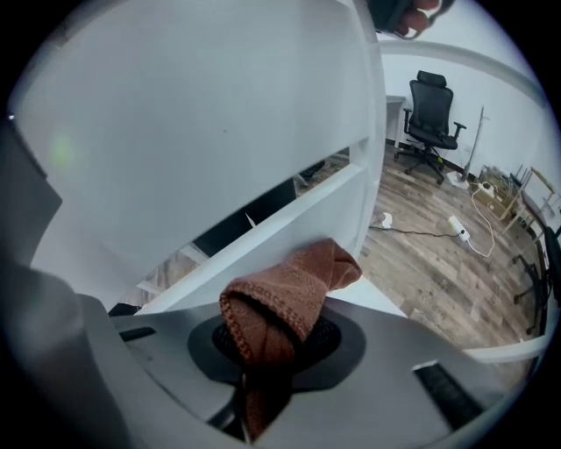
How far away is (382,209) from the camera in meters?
0.835

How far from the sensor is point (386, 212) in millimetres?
809

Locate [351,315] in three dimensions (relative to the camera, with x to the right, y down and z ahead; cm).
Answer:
(4.2, 5.5, 6.4)

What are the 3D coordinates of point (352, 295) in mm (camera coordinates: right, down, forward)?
(168, 166, 259)

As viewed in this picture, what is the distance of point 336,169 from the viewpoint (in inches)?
50.05

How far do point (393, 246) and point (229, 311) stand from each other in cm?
93.4

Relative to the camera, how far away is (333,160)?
1.381 metres

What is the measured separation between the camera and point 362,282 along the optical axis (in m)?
0.269

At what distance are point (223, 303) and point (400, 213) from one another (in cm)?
116.3

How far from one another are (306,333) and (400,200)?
49.52 inches

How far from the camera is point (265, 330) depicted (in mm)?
65

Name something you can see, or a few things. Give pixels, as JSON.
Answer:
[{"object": "black office chair", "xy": [430, 109]}]

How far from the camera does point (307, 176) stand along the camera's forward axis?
120.8 cm

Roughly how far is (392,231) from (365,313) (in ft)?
3.090

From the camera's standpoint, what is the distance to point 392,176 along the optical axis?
1020 millimetres
